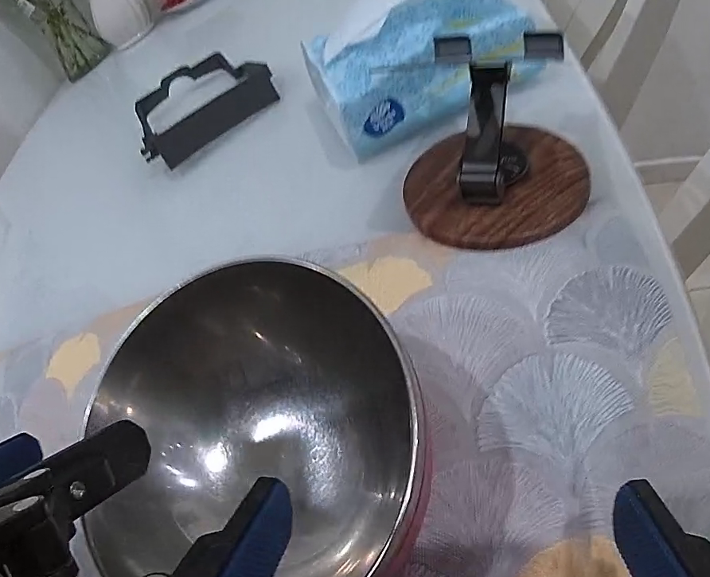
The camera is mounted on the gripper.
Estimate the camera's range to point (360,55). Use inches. That's 10.0 in.
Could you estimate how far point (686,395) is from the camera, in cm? Estimated at 14.0 cm.
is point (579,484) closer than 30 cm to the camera yes
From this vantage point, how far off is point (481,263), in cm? Estimated at 20.1 cm.
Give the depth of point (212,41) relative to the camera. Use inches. Somewhere near 20.6 in.
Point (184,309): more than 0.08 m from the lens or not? yes
